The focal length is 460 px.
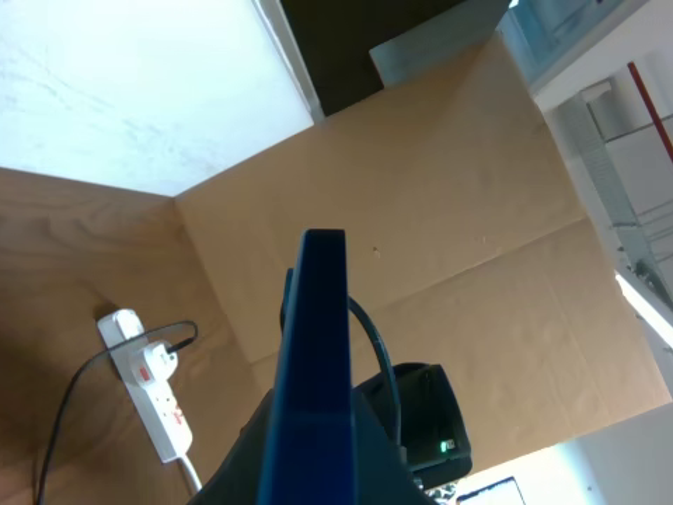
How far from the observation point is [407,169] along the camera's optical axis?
925mm

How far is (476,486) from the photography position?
2548 mm

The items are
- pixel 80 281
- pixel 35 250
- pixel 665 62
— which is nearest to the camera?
pixel 35 250

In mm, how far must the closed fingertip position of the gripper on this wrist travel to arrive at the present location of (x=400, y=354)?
889

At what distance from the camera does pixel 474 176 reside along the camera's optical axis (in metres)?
0.910

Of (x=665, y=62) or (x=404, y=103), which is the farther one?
(x=665, y=62)

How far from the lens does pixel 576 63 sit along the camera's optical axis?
224.0cm

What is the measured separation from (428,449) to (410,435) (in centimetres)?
1.2

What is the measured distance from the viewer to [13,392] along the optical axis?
0.416 meters

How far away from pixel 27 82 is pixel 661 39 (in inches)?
114.74

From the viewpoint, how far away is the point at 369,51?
95.0 centimetres

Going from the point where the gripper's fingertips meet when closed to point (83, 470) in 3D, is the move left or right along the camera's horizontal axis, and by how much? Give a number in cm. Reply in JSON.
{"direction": "left", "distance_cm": 25.5}

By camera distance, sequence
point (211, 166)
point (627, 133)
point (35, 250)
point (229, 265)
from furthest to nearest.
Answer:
point (627, 133)
point (229, 265)
point (211, 166)
point (35, 250)

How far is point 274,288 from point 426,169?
1.323 feet

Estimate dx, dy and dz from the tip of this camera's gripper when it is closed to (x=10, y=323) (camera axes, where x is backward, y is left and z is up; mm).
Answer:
(-351, 326, -38)

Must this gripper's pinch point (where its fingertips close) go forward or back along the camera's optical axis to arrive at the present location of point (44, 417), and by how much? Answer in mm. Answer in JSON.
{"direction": "forward", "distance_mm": 342}

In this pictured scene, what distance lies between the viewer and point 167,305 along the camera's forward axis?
774 mm

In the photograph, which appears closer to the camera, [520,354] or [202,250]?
[520,354]

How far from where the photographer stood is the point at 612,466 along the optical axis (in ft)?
9.850

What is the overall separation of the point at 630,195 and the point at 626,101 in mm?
540

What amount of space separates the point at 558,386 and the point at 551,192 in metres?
0.386

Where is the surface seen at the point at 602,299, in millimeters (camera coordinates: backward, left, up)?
(-899, -516, -91)

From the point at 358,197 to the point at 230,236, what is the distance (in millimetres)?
288

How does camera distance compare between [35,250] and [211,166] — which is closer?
[35,250]

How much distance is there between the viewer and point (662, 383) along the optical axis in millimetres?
899

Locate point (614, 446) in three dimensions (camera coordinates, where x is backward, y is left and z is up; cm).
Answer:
(-299.6, -180.7, -126.3)

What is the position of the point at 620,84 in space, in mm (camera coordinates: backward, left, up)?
(-2652, -1629, 963)
